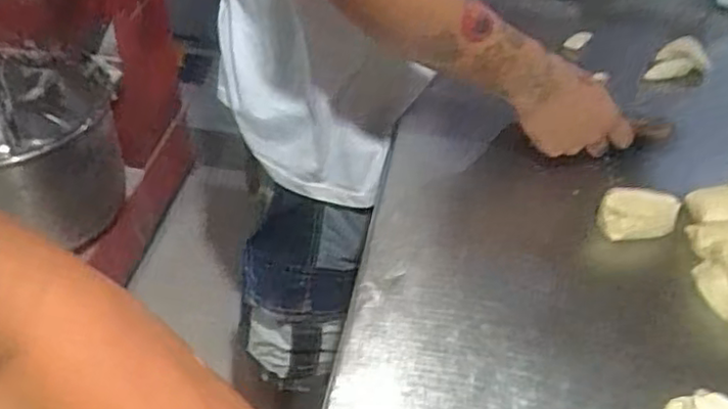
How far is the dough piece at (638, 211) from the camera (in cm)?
64.8
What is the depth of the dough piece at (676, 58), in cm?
87.4
